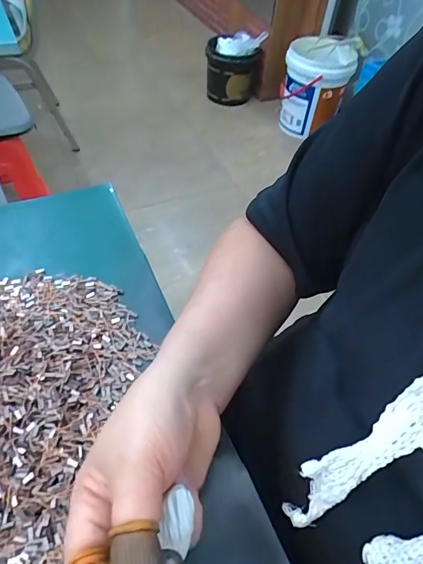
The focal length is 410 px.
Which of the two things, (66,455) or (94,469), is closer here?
(94,469)

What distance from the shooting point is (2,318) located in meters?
0.35

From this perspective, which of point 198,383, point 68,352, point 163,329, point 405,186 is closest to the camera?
point 405,186

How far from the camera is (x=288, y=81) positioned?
67.44 inches

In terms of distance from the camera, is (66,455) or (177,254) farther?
(177,254)

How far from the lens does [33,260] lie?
0.40 meters

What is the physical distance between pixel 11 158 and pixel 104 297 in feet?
3.15

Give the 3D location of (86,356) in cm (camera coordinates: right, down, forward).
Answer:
(-10.1, 6.0, 33.5)

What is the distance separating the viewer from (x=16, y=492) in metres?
0.27

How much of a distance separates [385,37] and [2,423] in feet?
5.88

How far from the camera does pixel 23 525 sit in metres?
0.26

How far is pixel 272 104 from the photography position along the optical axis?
76.09 inches

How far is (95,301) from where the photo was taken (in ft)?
1.23

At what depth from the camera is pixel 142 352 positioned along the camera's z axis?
1.141 ft

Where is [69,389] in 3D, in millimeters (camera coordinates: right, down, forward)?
(-109, 82, 316)

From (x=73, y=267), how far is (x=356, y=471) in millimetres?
295

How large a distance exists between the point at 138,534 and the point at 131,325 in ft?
0.67

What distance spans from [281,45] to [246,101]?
26.2 centimetres

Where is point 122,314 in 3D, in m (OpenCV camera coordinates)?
(-0.079, 0.029, 0.368)

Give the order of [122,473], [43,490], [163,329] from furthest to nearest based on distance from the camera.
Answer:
[163,329]
[43,490]
[122,473]

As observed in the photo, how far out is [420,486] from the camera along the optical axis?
0.656 ft

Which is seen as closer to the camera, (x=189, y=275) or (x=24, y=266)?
(x=24, y=266)

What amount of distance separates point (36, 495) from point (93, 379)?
87mm
